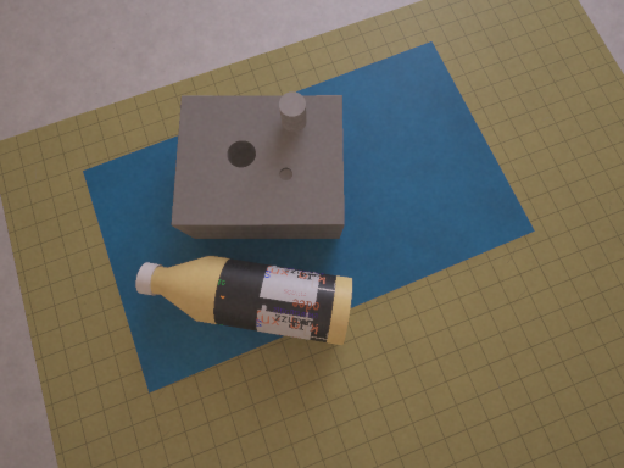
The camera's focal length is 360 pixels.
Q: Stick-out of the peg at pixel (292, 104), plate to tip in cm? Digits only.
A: 2.9
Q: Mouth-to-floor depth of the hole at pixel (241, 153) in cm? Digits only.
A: 2.2
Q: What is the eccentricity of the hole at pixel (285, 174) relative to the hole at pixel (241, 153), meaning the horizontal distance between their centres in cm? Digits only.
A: 4.6
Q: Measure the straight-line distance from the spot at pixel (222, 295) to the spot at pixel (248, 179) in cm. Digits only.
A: 10.7
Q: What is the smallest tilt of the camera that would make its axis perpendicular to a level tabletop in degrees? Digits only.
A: 11
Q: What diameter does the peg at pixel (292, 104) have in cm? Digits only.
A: 2.4
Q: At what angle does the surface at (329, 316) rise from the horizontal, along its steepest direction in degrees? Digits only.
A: 13
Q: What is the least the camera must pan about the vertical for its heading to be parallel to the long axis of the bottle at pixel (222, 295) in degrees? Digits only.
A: 79
